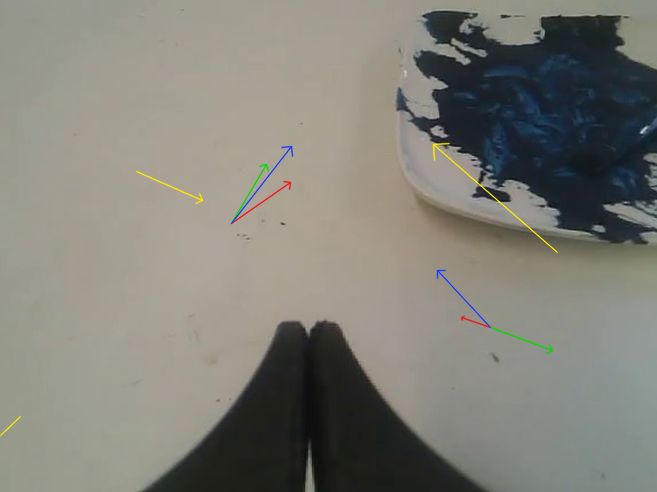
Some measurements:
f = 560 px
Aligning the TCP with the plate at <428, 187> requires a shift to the right.
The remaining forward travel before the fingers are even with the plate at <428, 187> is 19 cm.
